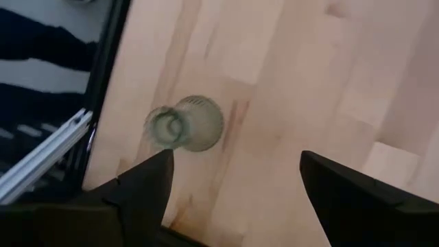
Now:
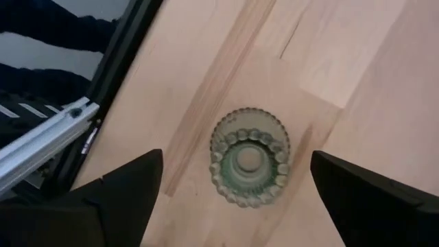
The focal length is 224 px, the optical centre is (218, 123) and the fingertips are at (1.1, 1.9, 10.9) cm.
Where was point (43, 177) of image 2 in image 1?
[63, 170]
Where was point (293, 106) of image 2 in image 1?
[220, 89]
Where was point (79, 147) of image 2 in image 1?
[84, 144]
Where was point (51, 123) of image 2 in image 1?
[59, 132]
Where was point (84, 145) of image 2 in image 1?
[87, 143]
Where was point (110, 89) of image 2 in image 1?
[98, 99]
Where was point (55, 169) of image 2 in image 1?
[70, 164]
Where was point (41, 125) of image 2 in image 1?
[51, 136]
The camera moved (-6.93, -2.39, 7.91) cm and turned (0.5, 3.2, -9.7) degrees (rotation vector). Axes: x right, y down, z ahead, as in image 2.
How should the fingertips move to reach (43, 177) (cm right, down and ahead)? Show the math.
In image 1: (63, 170)
Lens distortion: small
Without the rotation = (63, 170) rotated by (-0.5, -3.2, 9.7) degrees = (37, 145)
Parallax in y = 145 - 177 = -32 px
Pixels from centre = 145 - 123 = 22 px
Depth = (focal length * move down - pixels from centre * move ahead) / parallax = (224 * (-2.39) - 22 * 7.91) / (-32) = (-535.36 - 174.02) / (-32) = -709.38 / (-32) = 22.2 cm
Right of the camera: about -17.6 cm
Down from the camera: about 5.4 cm
Offset = (right, down, depth) - fingertips = (-17.6, 5.4, 22.2) - (1.1, 1.9, 10.9) = (-18.7, 3.5, 11.3) cm
Between the fingers? no
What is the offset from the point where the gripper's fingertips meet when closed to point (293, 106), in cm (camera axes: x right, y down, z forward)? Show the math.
In image 1: (220, 89)
Lens distortion: small
Without the rotation = (220, 89) rotated by (-0.5, -3.2, 9.7) degrees = (213, 91)
Parallax in x = 213 - 293 = -80 px
Pixels from centre = 213 - 218 = -5 px
Depth = (focal length * move right - pixels from centre * move ahead) / parallax = (224 * (-6.93) - (-5) * 7.91) / (-80) = (-1552.32 - (-39.55)) / (-80) = -1512.77 / (-80) = 18.9 cm
Right of the camera = (x - centre x) * depth / focal length = (293 - 218) * 18.9 / 224 = 6.3 cm
Down from the camera = (y - centre y) * depth / focal length = (106 - 123) * 18.9 / 224 = -1.4 cm
Offset = (right, down, depth) - fingertips = (6.3, -1.4, 18.9) - (1.1, 1.9, 10.9) = (5.2, -3.3, 8.0) cm
Between the fingers? no
